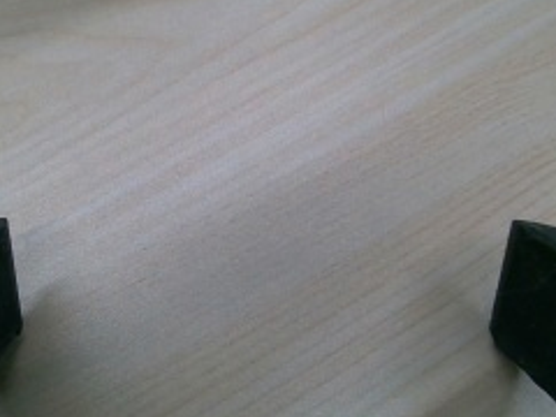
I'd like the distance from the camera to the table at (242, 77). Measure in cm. 12.6cm or so.
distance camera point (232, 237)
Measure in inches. I'd say 4.2in.
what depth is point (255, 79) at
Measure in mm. The camera is 126mm from point (255, 79).
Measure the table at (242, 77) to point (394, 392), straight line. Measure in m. Close to 0.079m.
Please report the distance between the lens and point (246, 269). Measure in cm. The camera is 10.3cm from point (246, 269).
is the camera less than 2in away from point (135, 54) no
